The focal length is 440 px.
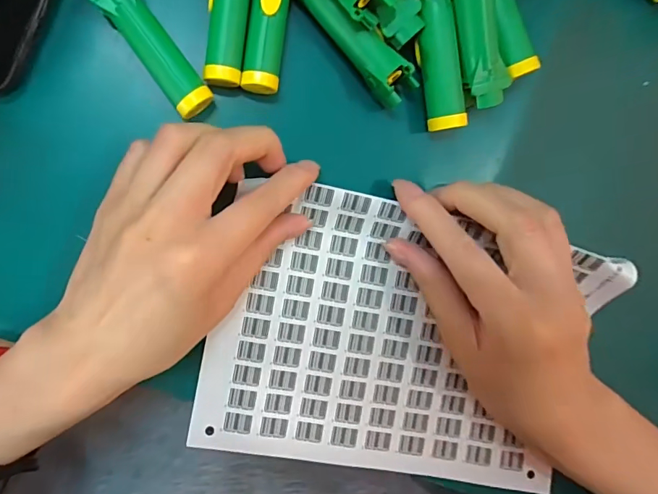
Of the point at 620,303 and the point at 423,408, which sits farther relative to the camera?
the point at 620,303

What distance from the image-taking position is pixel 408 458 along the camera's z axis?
268 mm

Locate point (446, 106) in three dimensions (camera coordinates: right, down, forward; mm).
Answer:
(60, -74, 234)

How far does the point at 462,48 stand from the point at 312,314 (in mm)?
160

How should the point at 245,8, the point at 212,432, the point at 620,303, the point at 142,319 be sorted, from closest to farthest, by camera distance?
the point at 142,319, the point at 245,8, the point at 212,432, the point at 620,303

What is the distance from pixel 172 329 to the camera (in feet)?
0.60

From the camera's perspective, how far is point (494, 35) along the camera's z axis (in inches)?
8.90

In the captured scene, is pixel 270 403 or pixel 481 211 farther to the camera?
pixel 270 403

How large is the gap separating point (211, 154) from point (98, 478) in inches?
10.15

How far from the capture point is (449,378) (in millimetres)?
268

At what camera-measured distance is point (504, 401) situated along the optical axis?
0.24 meters

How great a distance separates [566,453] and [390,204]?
0.490ft

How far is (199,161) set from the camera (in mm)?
173

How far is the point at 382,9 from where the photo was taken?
0.21 metres

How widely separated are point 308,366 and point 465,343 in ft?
0.27

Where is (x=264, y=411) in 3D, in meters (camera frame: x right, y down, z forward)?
(-0.037, 0.089, 0.244)

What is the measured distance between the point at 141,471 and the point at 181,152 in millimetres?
229

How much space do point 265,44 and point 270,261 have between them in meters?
0.11

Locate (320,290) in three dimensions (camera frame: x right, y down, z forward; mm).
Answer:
(-6, 24, 247)

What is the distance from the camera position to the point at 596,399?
244mm

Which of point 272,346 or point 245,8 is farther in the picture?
point 272,346

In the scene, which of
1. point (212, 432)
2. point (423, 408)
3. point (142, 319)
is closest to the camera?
point (142, 319)

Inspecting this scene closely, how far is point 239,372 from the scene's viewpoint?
0.782 feet
